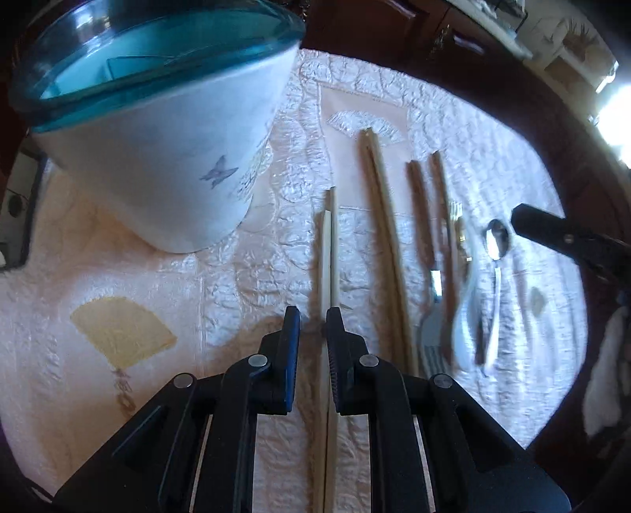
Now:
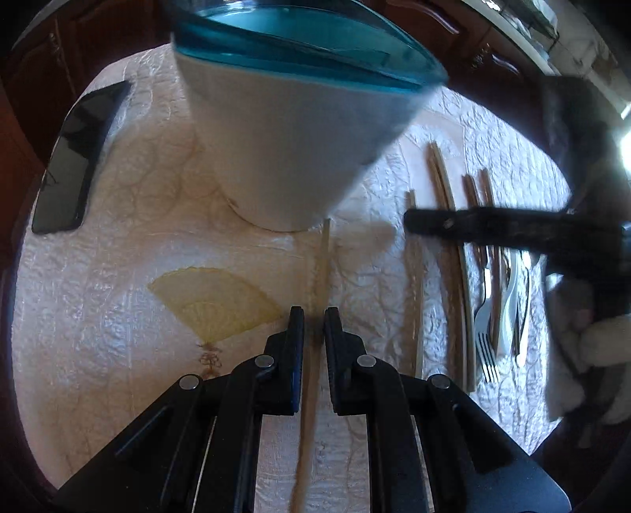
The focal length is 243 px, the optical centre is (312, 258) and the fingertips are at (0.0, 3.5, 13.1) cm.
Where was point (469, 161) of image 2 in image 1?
[416, 145]
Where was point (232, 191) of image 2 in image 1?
[127, 222]
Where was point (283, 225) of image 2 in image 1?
[183, 246]
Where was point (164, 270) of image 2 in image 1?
[81, 302]
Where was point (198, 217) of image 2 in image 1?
[109, 246]
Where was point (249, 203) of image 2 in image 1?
[145, 229]
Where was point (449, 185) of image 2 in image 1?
[386, 175]
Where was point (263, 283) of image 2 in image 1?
[160, 309]
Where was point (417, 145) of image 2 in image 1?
[347, 135]
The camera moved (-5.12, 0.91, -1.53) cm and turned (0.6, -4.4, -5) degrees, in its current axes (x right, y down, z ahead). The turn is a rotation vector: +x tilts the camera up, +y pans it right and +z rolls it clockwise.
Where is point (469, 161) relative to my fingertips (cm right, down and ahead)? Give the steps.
In image 1: (416, 145)
Lens distortion: too large to triangulate
Estimated depth: about 22.9 cm
Right of the camera: about 18.8 cm
Down from the camera: about -11.6 cm
Offset = (right, down, depth) - fingertips = (18.8, -11.6, 22.9) - (0.0, 3.5, 13.1) = (18.8, -15.1, 9.8) cm
Between the fingers? no
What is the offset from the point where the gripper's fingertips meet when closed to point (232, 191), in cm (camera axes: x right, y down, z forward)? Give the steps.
In image 1: (127, 222)
Lens distortion: too large to triangulate
Estimated depth: about 12.2 cm
Right of the camera: about -4.3 cm
Down from the camera: about -3.6 cm
Offset = (right, down, depth) - fingertips = (-4.3, -3.6, 12.2) - (0.0, 3.5, 13.1) = (-4.3, -7.1, -0.9) cm
Between the fingers? no
